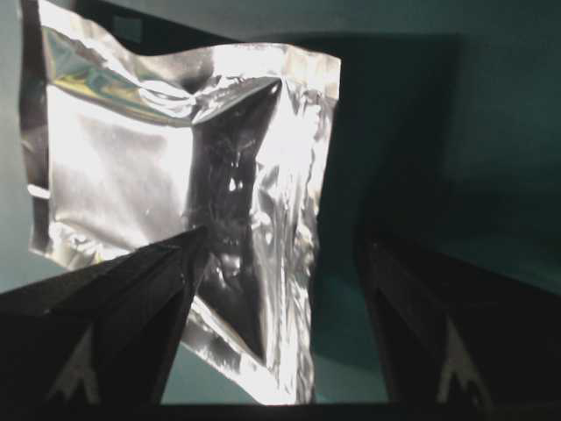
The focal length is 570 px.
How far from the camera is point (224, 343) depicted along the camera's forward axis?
0.673 feet

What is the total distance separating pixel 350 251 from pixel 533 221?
0.173 feet

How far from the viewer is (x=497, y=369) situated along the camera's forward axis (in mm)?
81

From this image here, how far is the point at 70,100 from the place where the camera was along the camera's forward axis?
0.766 feet

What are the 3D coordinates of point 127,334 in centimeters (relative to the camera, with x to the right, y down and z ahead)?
(-3.0, 2.3, 11.4)

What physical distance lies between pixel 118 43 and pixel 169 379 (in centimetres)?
13.6

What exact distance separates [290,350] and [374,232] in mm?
53

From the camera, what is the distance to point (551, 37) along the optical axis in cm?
12.1

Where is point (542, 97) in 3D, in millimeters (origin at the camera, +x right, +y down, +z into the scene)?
(58, -27, 125)

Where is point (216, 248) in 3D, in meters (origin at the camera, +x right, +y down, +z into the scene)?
(-0.021, 0.010, 0.195)

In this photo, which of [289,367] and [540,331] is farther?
[289,367]

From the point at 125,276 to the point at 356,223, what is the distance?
0.070m

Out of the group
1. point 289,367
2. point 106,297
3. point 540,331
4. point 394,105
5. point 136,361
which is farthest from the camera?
point 289,367

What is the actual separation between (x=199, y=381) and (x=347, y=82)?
0.434 ft

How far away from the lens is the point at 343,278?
0.170m

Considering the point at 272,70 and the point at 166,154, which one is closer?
the point at 272,70

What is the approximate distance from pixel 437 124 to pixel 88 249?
0.562 ft

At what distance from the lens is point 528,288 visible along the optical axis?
9.9 cm

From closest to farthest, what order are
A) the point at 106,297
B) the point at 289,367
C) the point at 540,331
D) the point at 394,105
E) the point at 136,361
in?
the point at 540,331
the point at 106,297
the point at 136,361
the point at 394,105
the point at 289,367

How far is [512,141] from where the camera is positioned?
0.429 feet

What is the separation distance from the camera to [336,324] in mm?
175

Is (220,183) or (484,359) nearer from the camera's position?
(484,359)

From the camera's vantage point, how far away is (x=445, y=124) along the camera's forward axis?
0.462ft
